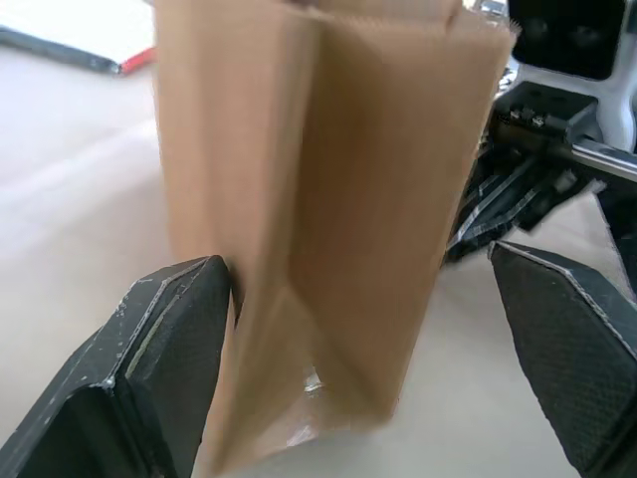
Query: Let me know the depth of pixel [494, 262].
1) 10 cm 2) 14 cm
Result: 1)
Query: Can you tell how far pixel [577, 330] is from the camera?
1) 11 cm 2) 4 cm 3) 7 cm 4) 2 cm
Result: 3)
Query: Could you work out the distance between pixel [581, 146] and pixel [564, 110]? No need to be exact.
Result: 2 cm.
